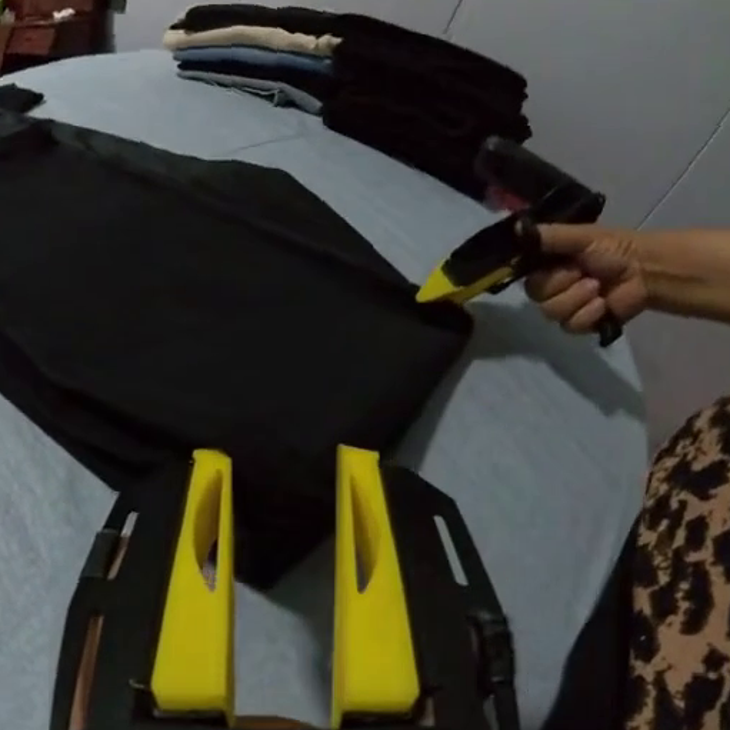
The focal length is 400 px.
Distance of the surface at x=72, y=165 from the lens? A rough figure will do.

37 cm

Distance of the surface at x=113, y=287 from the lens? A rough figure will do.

29 cm

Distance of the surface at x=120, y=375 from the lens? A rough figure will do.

24 cm

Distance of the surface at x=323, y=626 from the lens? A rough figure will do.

22 cm

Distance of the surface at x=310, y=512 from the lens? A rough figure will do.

24 cm

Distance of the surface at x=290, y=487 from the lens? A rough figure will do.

24 cm

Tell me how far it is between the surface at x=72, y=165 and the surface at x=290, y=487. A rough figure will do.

45 cm

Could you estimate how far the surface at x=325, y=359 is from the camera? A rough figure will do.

32 cm

